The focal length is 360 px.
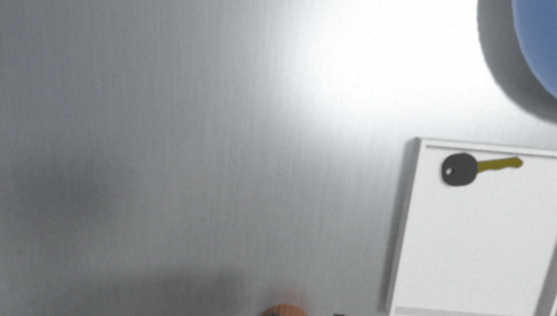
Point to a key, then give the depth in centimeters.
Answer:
(472, 167), 20.6 centimeters

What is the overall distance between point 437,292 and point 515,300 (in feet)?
0.172

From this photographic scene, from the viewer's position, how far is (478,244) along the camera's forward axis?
0.219 meters

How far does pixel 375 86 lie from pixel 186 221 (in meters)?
0.143

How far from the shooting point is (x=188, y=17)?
0.205 metres

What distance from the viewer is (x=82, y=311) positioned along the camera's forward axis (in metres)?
0.251

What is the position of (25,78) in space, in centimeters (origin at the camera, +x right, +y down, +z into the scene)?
(-14.7, -4.6, 21.9)

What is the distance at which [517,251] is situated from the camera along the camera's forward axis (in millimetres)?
218

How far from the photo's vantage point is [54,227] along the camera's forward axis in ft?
0.783

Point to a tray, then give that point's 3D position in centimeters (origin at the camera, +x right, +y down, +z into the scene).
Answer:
[490,235], at (13.4, 4.9, 21.7)

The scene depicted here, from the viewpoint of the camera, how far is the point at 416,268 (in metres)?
0.225

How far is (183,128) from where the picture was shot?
21.9cm

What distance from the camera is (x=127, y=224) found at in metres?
0.235

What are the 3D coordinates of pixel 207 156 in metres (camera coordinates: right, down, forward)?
(-0.043, -0.001, 0.221)
